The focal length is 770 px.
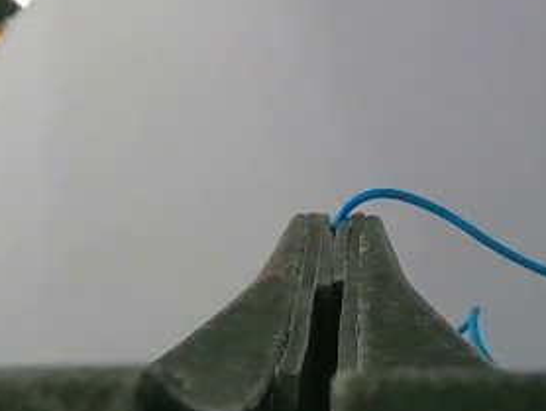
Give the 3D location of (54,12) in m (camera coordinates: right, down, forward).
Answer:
(-0.218, -0.194, 0.791)

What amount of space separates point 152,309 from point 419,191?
300mm

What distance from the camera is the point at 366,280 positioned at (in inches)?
4.11

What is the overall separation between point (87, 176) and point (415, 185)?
336 millimetres

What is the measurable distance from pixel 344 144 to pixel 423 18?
16.0 cm

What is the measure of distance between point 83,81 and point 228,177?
174 mm

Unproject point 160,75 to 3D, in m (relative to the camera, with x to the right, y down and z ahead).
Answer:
(-0.114, -0.133, 0.797)

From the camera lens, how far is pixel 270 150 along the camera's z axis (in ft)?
2.648

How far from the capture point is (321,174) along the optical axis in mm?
811

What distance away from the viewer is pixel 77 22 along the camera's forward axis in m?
0.792

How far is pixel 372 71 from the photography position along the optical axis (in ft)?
2.644

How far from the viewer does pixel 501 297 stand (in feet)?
2.712

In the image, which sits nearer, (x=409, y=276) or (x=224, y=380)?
(x=224, y=380)

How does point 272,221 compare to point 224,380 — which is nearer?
point 224,380

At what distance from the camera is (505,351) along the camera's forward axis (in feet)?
2.725

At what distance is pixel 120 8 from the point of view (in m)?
0.792

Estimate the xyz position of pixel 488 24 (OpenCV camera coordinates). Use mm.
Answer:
(234, -196, 808)

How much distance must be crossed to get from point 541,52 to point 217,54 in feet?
1.156

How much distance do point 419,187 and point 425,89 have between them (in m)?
0.106

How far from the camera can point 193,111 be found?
2.628 feet
